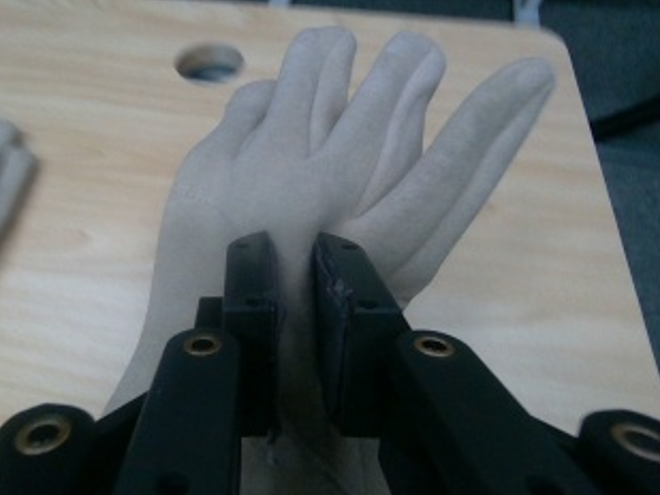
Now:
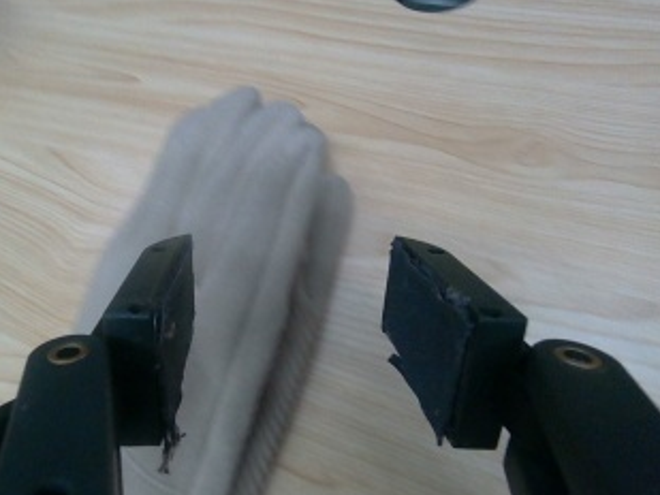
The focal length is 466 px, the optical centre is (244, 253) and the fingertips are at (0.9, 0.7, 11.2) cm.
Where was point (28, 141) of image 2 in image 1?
out of view
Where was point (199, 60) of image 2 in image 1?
[19, 122]
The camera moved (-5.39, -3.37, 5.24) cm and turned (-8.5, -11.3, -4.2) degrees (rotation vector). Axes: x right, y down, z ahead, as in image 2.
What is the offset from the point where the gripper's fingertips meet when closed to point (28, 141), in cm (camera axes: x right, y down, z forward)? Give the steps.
Same point in image 1: out of view, so can't triangulate
Depth ≈ 25.4 cm
Right of the camera = (x − centre x) × depth / focal length = (28 − 244) × 25.4 / 466 = -11.8 cm
Down from the camera = (y − centre y) × depth / focal length = (141 − 253) × 25.4 / 466 = -6.1 cm
Offset = (right, down, depth) − fingertips = (-11.8, -6.1, 25.4) − (0.9, 0.7, 11.2) = (-12.7, -6.8, 14.2) cm
Between the fingers? no
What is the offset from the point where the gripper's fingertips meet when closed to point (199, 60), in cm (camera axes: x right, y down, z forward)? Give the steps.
Same point in image 1: (19, 122)
Lens distortion: small
Without the rotation = (19, 122) rotated by (8.5, 11.3, 4.2) degrees = (127, 43)
Parallax in x = 127 − 199 = -72 px
Pixels from centre = 127 − 244 = -117 px
Depth = (focal length × move right − pixels from centre × move ahead) / parallax = (466 × (-5.39) − (-117) × 5.24) / (-72) = (-2511.74 − (-613.08)) / (-72) = -1898.66 / (-72) = 26.4 cm
Right of the camera = (x − centre x) × depth / focal length = (199 − 244) × 26.4 / 466 = -2.5 cm
Down from the camera = (y − centre y) × depth / focal length = (60 − 253) × 26.4 / 466 = -10.9 cm
Offset = (right, down, depth) − fingertips = (-2.5, -10.9, 26.4) − (0.9, 0.7, 11.2) = (-3.4, -11.6, 15.2) cm
Between the fingers? no
